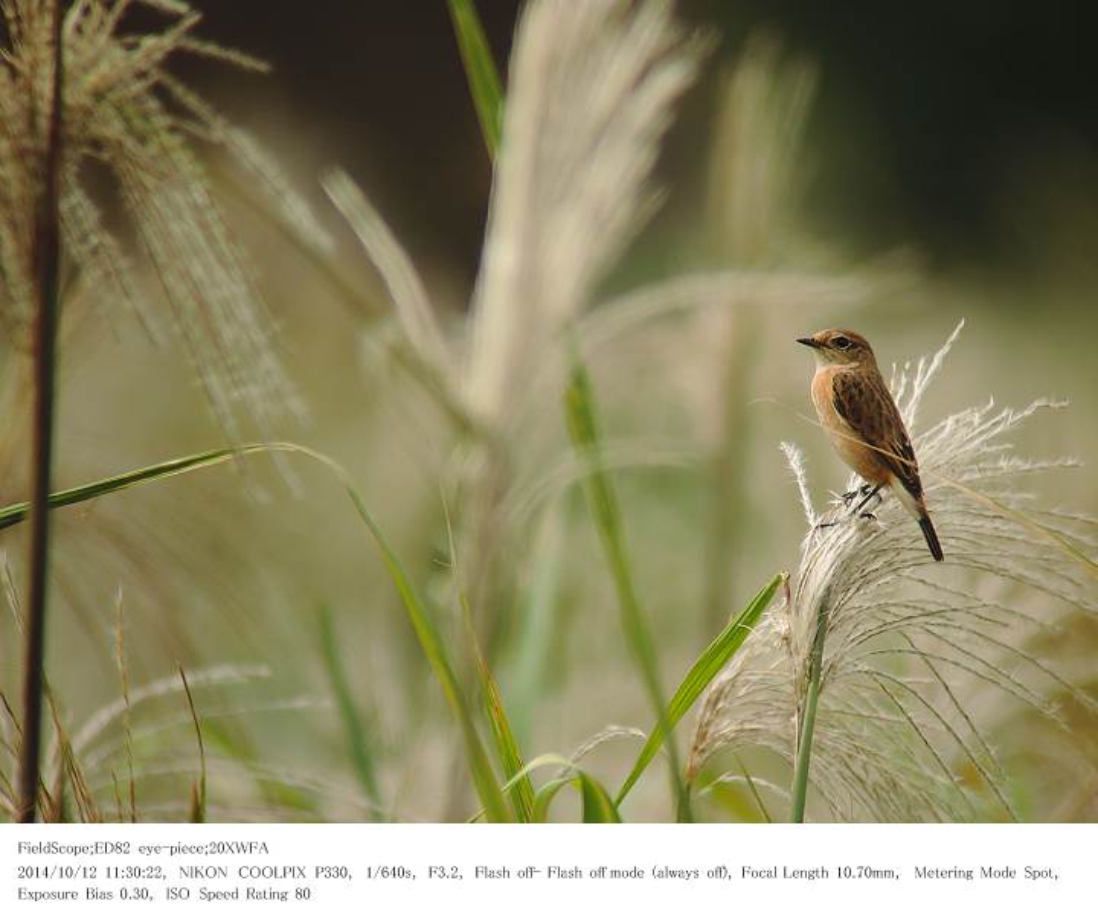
In reality, the small brown bird at x=865, y=424 is 0.036 meters wide.
The depth of the thin plant stem at x=809, y=720 is 0.781 meters.
To grasp the thin plant stem at x=809, y=720, the gripper must open about 0.006 meters.
In reality, the silver grass plume at x=917, y=628 is 0.144 meters wide.
The actual distance between the thin plant stem at x=809, y=720 and the green grass blade at x=619, y=555 is close to 0.111 meters.
In the depth comparison of the green grass blade at x=619, y=555 and the small brown bird at x=865, y=424, the closer one is the green grass blade.
From one end to the other, the small brown bird at x=865, y=424 is roughly 0.129 meters.
